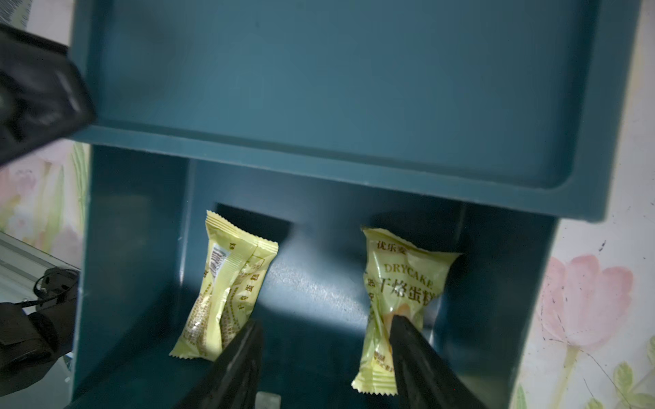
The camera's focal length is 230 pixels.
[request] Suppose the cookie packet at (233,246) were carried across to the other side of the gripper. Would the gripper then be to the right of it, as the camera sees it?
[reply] no
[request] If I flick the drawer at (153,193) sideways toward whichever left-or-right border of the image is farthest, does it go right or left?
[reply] right
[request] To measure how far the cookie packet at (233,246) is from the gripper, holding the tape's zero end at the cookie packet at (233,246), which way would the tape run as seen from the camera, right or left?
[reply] right
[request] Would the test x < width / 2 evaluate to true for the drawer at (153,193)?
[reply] yes
